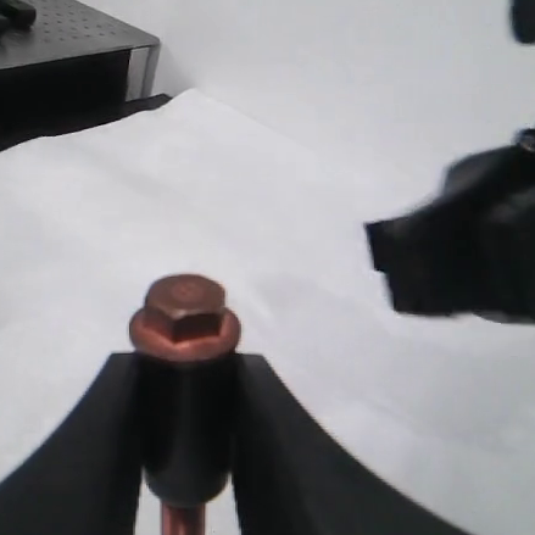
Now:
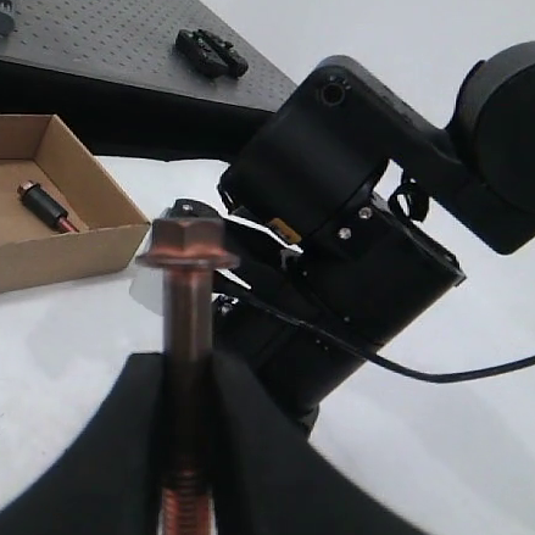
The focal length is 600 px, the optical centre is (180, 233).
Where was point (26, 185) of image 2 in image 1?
out of view
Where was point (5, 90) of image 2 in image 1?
out of view
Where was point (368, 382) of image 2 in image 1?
[290, 341]
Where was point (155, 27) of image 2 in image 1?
out of view
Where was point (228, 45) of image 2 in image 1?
out of view
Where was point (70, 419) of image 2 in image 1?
out of view
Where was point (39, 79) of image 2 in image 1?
out of view
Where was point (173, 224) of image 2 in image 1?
moved
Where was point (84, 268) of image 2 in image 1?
out of view
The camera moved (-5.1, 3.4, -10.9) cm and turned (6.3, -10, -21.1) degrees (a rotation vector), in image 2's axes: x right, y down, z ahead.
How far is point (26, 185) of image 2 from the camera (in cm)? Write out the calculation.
Match in image 1: out of view, so can't triangulate
Estimated depth ≈ 48.3 cm
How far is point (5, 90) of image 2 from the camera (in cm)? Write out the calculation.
Match in image 1: out of view, so can't triangulate
Estimated depth ≈ 57.4 cm
